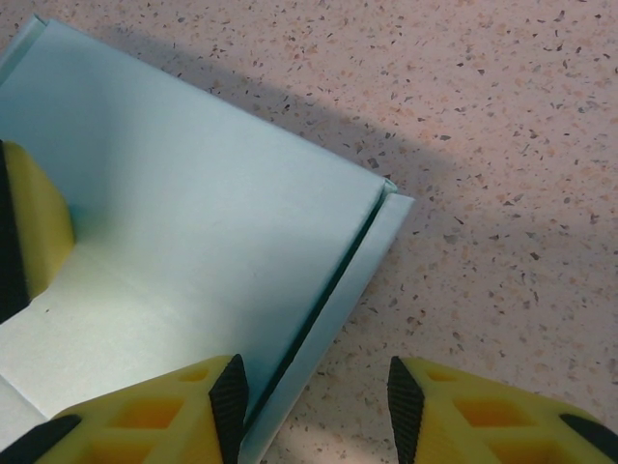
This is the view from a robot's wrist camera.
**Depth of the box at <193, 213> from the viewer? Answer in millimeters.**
111mm.

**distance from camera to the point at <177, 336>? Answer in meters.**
0.103m.

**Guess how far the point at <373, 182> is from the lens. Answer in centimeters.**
10.5cm.

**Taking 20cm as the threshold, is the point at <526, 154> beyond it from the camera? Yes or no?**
No.

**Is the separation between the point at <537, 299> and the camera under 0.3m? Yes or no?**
Yes.

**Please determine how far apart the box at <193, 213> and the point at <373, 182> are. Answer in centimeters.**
5.3cm.

